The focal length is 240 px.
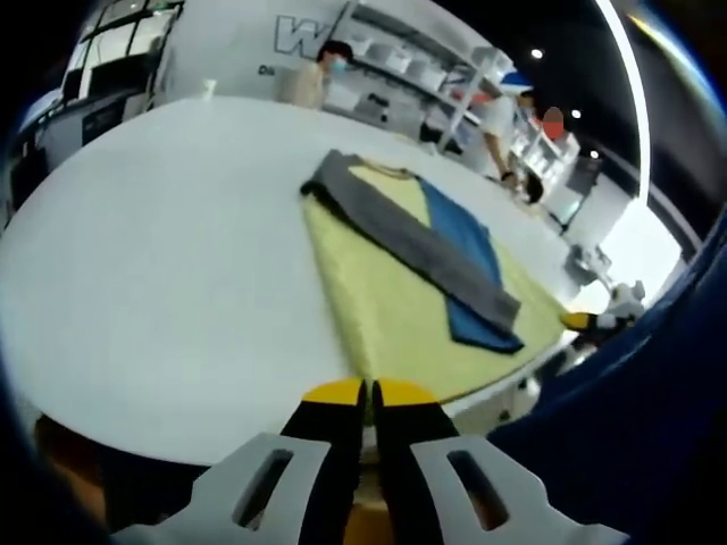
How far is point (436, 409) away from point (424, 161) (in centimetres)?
86.8

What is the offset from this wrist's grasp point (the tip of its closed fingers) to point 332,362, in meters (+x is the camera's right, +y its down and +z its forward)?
(-0.020, 0.004, 0.013)

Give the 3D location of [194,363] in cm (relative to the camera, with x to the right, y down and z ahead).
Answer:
(-9.5, 5.0, 9.9)

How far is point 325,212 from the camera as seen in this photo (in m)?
0.253

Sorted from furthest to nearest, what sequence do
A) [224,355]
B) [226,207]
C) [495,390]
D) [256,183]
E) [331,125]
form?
[331,125], [256,183], [226,207], [495,390], [224,355]

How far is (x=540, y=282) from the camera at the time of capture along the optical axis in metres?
0.402

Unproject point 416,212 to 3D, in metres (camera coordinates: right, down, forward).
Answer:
(0.071, -0.090, 0.352)

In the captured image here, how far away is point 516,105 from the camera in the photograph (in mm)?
1160

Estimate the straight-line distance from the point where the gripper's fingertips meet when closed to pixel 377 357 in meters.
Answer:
0.022

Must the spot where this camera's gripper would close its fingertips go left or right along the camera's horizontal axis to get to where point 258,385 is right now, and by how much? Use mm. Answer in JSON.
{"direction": "left", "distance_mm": 56}

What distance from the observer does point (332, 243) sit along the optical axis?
0.219 meters

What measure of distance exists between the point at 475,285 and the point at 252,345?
22.8cm

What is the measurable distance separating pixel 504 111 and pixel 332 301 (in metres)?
1.750

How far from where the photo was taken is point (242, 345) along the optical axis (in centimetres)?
12.1

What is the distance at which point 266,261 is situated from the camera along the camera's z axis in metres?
0.175

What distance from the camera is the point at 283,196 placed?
0.826 ft

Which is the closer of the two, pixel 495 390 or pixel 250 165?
pixel 495 390

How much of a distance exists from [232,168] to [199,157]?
0.071 meters

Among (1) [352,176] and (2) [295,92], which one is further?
(2) [295,92]

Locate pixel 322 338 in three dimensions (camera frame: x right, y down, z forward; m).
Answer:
(-0.030, 0.042, 0.147)

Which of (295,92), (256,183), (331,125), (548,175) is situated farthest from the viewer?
(548,175)

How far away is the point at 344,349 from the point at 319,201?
0.182m

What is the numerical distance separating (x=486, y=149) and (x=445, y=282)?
1.590 metres

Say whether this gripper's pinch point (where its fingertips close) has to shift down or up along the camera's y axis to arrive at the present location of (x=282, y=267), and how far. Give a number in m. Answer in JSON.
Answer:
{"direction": "up", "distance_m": 0.054}

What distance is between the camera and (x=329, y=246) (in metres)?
0.215

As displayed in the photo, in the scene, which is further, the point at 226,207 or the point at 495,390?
the point at 226,207

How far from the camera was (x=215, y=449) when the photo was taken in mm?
73
